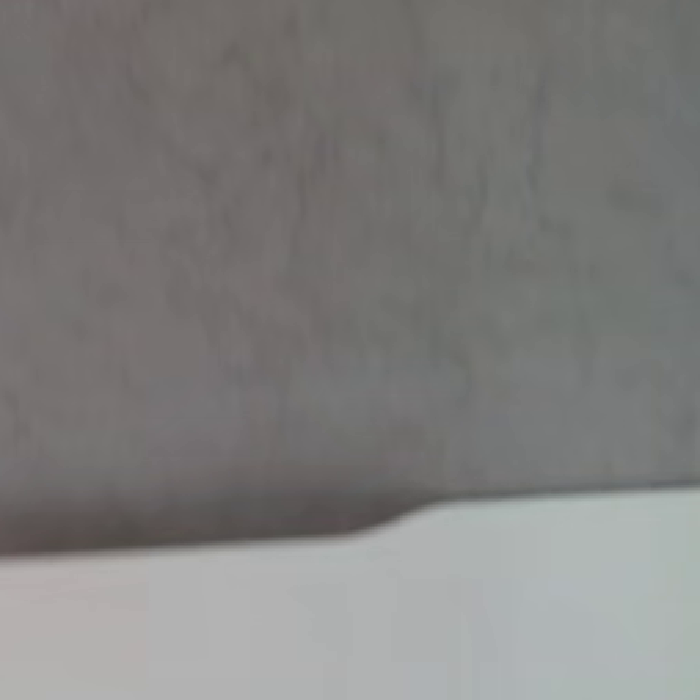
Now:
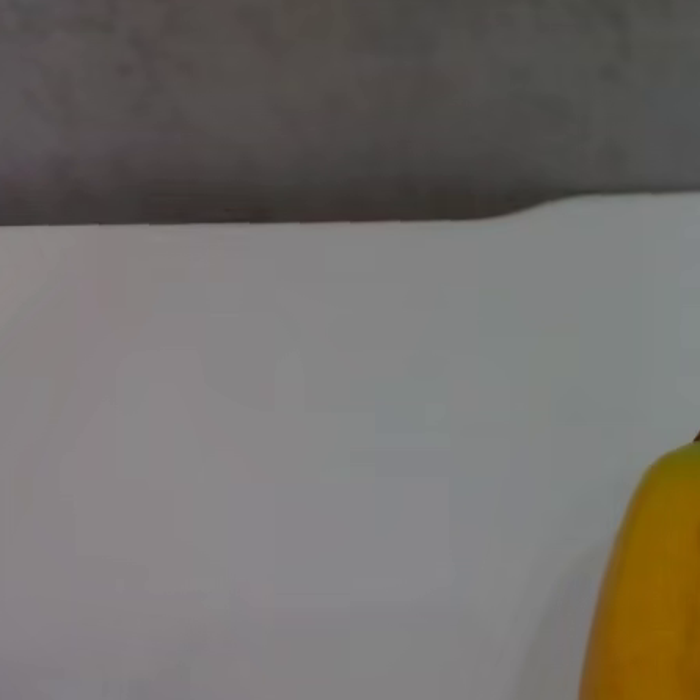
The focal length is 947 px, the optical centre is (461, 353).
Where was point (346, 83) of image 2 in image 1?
[201, 412]
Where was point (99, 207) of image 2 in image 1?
out of view
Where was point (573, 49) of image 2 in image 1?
[412, 374]
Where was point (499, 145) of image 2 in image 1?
[354, 457]
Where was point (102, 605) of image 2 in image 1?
out of view
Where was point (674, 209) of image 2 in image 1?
[521, 514]
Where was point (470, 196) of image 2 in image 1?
[331, 503]
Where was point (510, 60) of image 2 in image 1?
[355, 385]
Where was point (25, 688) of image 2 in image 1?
out of view
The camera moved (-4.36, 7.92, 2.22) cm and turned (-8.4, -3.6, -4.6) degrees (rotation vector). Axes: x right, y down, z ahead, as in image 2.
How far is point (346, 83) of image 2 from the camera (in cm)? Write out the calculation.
In image 1: (201, 412)
Lens distortion: small
Without the rotation = (201, 412) rotated by (8.4, 3.6, 4.6) degrees = (265, 255)
Shift in y = 255 − 83 = 172 px
Pixels from centre = 255 − 353 = -98 px
Depth = (focal length × move down − pixels from centre × move ahead) ÷ shift = (947 × 7.92 − (-98) × 2.22) ÷ 172 = (7500.24 − (-217.56)) ÷ 172 = 7717.8 ÷ 172 = 44.9 cm
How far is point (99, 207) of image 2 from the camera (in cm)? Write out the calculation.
In image 1: out of view, so can't triangulate
Estimated depth ≈ 51.9 cm
